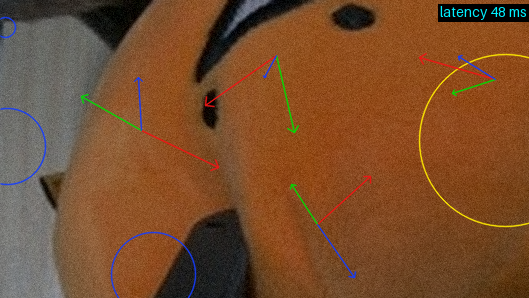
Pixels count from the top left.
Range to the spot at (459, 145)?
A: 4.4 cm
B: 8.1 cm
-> B
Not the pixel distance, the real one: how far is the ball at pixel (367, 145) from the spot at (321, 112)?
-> 0.7 cm
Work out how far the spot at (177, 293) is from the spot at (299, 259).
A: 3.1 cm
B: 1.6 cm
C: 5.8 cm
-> B
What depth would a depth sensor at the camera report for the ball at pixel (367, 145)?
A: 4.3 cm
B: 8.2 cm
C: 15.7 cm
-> B
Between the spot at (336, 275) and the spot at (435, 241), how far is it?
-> 1.3 cm
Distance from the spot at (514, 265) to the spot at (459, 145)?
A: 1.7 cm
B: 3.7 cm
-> A
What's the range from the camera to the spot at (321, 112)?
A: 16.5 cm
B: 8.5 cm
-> B
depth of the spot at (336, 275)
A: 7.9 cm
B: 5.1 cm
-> A
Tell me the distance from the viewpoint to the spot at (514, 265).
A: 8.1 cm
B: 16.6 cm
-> A
